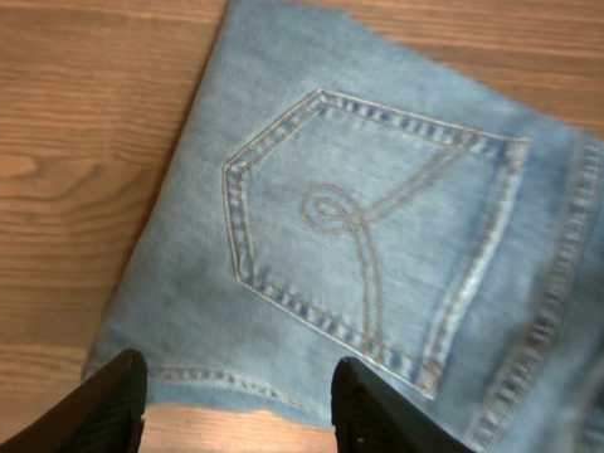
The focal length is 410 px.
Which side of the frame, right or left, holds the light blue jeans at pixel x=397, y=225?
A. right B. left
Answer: A. right
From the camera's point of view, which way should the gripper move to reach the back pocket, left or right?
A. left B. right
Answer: B. right
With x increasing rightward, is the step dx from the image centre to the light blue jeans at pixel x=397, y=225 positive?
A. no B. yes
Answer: B. yes
